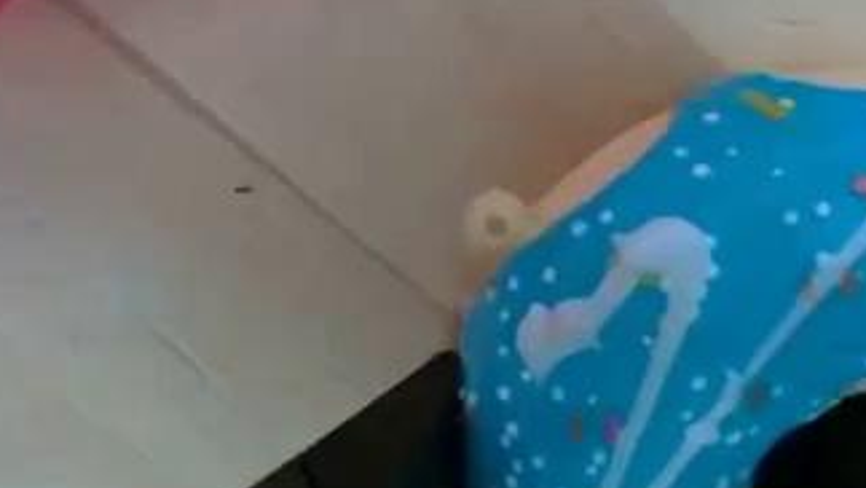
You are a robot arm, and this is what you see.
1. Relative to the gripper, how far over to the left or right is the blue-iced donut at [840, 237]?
1.4 cm right
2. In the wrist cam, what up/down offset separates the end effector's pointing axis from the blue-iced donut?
3.1 cm up
